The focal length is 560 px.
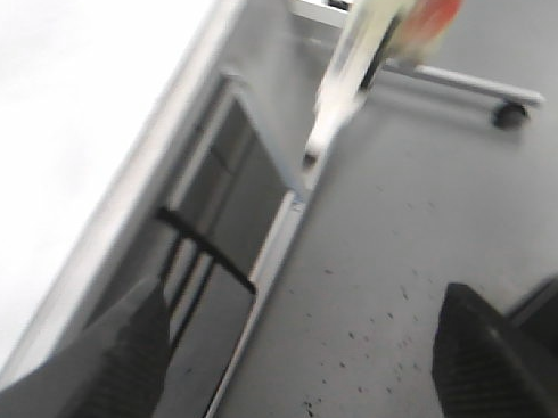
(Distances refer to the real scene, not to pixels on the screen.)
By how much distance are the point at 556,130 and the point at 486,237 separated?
0.288 meters

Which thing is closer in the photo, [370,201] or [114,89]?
[114,89]

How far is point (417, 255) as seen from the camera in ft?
3.710

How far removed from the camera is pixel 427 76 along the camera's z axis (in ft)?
3.891

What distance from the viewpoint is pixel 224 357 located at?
0.677m

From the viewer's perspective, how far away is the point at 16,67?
11.74 inches

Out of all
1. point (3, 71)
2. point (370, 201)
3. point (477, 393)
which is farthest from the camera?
point (370, 201)

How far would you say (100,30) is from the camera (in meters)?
0.323

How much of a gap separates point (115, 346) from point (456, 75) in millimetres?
1175

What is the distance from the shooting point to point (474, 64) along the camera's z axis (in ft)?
4.131

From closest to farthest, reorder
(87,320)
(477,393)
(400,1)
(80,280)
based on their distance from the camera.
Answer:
(477,393) → (400,1) → (80,280) → (87,320)

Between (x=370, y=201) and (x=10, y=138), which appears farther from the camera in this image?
(x=370, y=201)

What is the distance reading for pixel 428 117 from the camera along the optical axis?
1.232m

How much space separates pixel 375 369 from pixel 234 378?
0.270 m

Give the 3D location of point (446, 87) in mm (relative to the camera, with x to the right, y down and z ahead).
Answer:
(382, -277, 1248)

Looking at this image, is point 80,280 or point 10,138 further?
point 80,280

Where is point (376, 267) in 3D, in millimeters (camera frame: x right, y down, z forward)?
(197, 117, 1138)

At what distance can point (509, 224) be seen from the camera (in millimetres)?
1119

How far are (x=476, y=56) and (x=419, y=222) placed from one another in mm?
431

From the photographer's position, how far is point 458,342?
0.102 meters

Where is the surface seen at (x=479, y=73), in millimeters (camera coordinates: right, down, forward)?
(459, -309, 1248)

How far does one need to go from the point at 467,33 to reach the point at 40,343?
48.33 inches
